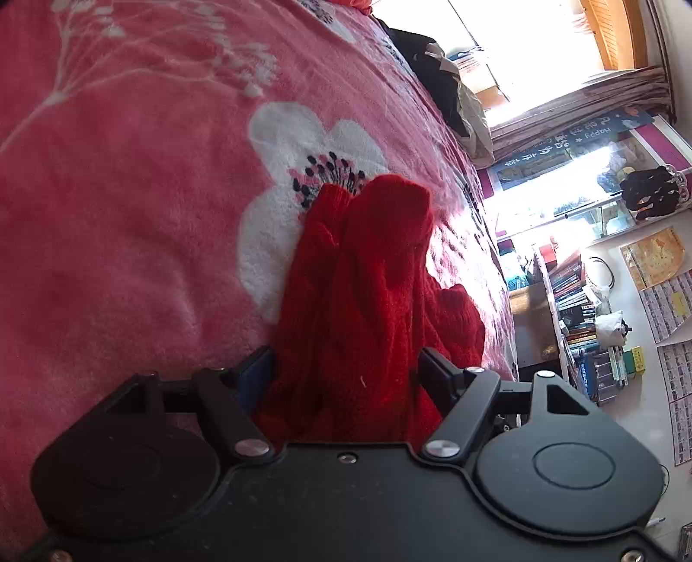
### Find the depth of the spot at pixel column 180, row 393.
8.4 centimetres

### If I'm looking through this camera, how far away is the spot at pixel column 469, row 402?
7.9 centimetres

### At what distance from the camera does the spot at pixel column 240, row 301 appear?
15.7 centimetres

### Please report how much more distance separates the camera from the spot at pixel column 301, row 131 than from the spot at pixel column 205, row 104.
7.7 centimetres

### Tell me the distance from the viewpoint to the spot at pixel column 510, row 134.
196.0 centimetres

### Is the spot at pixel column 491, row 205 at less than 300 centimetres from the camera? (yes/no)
yes

